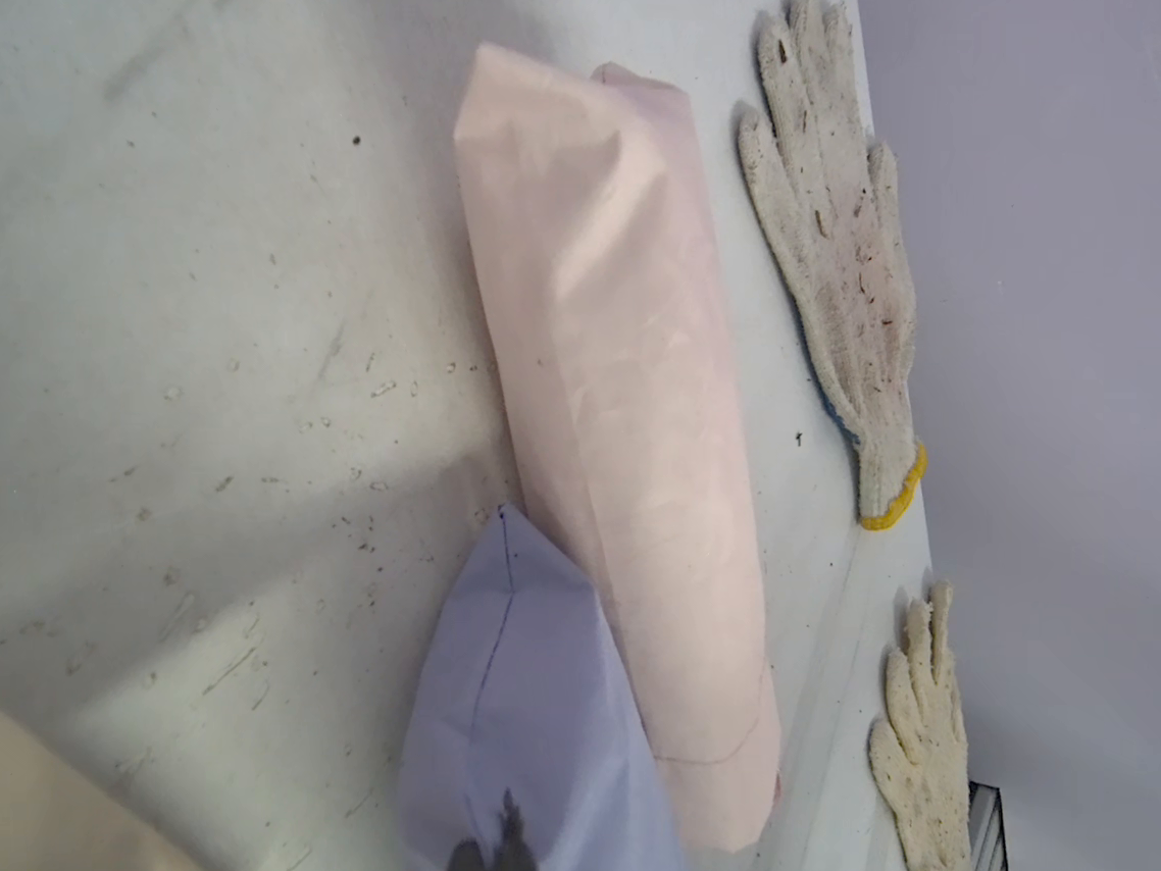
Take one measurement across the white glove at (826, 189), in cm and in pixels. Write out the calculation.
Real size: about 22.4 cm
Opposite edges: (770, 16), (919, 477)
Size in pixels = sqrt((919 - 770)^2 + (477 - 16)^2) = 484 px
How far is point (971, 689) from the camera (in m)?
0.52
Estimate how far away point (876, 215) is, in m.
0.34
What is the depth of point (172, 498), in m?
0.12
